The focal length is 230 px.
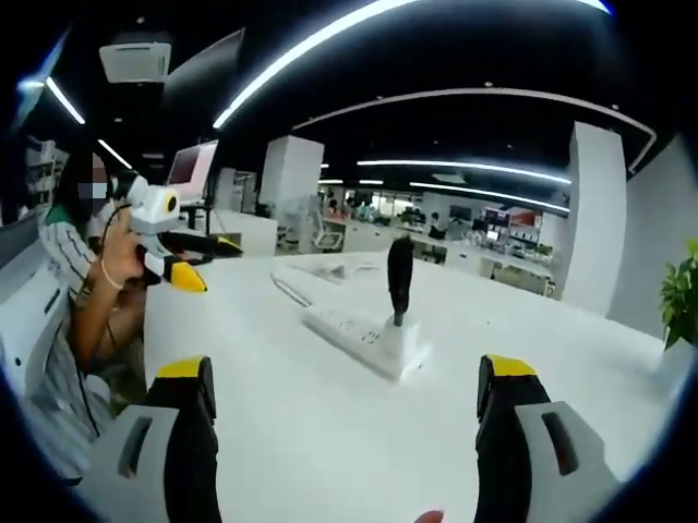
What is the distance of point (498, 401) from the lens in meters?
0.062

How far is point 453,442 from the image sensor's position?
165 millimetres

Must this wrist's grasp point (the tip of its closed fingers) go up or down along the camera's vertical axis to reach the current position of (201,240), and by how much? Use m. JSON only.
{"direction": "up", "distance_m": 0.088}

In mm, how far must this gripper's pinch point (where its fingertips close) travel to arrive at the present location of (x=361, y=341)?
201

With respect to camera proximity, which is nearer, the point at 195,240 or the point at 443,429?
the point at 443,429

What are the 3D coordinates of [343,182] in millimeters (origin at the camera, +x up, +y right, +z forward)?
(1950, -108, 5524)

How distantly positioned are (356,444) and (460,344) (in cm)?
30.3

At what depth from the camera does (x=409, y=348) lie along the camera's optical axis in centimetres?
27.9

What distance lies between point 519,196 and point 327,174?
474.8cm

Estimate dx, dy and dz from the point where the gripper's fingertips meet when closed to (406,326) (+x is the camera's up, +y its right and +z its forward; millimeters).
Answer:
(-25, 60, 138)

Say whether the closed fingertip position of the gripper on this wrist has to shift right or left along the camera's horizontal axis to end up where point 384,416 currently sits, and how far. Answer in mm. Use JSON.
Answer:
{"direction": "right", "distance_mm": 30}

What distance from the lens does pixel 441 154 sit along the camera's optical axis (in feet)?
14.224

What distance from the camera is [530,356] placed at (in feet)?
1.085

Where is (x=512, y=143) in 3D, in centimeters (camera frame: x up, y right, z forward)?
(204.3, 286.4, 284.9)

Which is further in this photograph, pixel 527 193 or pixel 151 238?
pixel 527 193

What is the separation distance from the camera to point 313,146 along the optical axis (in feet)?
16.131

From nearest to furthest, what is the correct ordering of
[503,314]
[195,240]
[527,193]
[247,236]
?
[195,240]
[503,314]
[247,236]
[527,193]

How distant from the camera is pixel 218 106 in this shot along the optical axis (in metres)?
2.953

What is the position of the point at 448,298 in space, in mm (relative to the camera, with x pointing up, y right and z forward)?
(-118, 319, 670)

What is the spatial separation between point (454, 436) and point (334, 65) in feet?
11.404

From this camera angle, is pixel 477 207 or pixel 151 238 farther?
pixel 477 207

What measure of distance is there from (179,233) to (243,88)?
3.579 metres

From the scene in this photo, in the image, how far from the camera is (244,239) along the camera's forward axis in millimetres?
2139

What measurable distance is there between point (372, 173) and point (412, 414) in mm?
5481

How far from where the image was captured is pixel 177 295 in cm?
38.4

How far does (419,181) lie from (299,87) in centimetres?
328.9

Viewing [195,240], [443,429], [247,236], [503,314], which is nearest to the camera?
[443,429]
